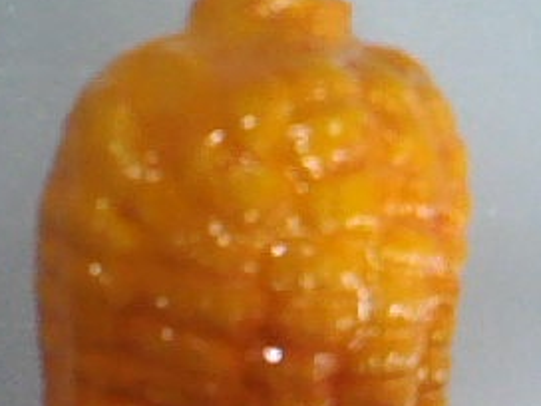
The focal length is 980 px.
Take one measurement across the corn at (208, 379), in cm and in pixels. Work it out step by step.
True size ≈ 3.9 cm
Edges: (44, 379), (446, 379)
Apparent size = 446 - 44 = 402 px
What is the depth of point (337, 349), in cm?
8.6
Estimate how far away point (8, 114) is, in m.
0.128
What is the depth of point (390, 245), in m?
0.088
